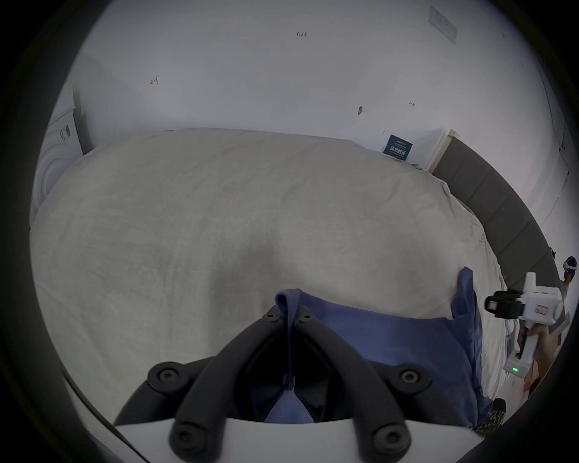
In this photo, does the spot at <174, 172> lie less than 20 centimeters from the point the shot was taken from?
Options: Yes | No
No
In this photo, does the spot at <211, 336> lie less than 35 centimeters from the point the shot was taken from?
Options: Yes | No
Yes
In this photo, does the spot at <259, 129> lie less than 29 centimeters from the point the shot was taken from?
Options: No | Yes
No
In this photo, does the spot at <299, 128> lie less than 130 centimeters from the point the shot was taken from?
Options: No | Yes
Yes
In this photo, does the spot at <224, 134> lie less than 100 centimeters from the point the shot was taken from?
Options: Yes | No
Yes
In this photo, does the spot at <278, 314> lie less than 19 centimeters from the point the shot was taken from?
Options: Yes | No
Yes
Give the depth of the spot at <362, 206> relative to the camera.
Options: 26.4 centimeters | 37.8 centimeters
37.8 centimeters
